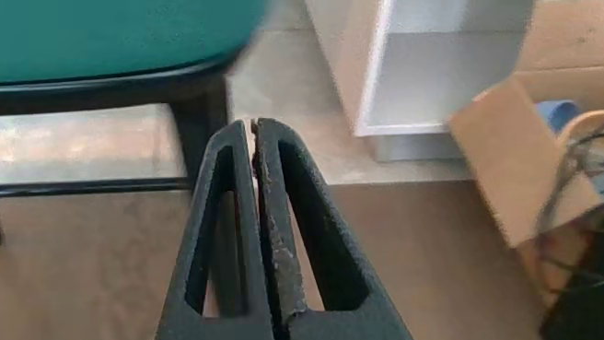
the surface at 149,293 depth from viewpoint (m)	0.89
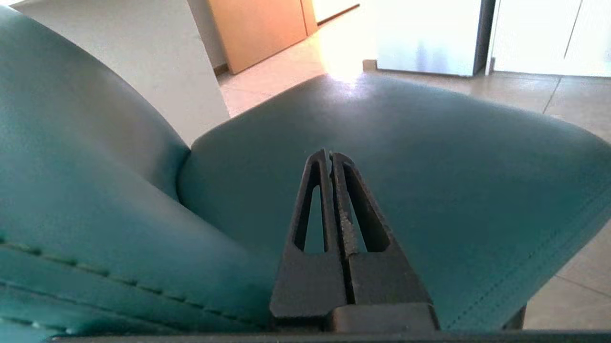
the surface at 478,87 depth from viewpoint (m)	1.60
